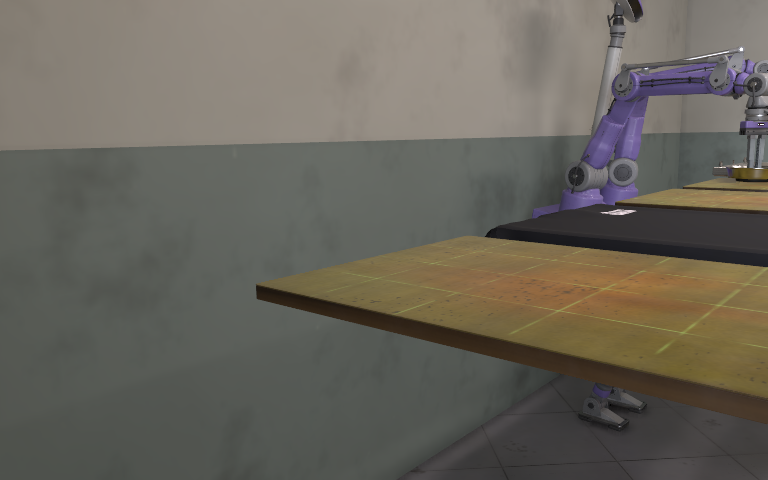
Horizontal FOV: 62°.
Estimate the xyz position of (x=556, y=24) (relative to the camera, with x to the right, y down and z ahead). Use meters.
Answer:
(0.711, -0.888, 2.648)

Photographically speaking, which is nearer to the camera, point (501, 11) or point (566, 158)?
point (501, 11)

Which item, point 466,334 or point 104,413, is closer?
point 466,334

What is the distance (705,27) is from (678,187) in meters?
0.963

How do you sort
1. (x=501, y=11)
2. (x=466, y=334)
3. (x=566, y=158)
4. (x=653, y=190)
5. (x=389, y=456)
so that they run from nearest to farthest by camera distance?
(x=466, y=334) < (x=389, y=456) < (x=501, y=11) < (x=566, y=158) < (x=653, y=190)

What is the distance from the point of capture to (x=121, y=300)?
1.331 metres

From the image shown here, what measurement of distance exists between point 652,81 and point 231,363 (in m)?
1.551

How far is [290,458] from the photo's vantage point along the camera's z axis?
173.7 centimetres

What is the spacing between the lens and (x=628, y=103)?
218.6 centimetres

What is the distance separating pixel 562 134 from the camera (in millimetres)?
2783

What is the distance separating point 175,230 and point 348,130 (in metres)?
0.595

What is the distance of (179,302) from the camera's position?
56.47 inches

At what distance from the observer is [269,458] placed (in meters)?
1.680

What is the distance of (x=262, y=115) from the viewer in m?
1.561

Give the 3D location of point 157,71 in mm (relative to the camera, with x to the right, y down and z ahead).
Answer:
(-474, -353, 1345)

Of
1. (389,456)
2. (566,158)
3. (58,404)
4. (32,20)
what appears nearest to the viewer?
(32,20)

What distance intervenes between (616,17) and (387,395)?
5.188 ft

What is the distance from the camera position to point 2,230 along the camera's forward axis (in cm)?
114.9

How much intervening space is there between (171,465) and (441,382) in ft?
3.441

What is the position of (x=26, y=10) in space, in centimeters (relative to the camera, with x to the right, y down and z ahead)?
(-63.8, -41.0, 114.7)

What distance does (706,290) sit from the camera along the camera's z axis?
0.614m

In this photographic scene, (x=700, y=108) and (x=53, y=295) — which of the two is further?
(x=700, y=108)

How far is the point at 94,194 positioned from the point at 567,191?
5.364 feet
